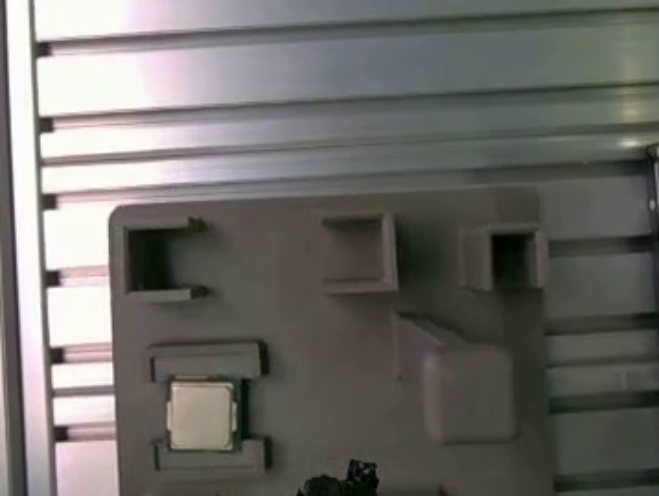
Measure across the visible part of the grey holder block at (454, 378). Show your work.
Actual span ≈ 2.9 cm
Edge pixels: (421, 381), (512, 373)
Apparent span = √((512 - 421)² + (381 - 373)²) = 91 px
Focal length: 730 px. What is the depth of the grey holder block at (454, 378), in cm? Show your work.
Depth = focal length × actual span / apparent span = 730 × 2.9 / 91 = 23.3 cm
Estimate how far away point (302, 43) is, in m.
0.382
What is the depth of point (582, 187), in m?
0.378
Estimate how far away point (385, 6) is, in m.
0.382
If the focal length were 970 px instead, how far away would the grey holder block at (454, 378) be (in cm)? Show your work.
Depth = focal length × actual span / apparent span = 970 × 2.9 / 91 = 30.9 cm
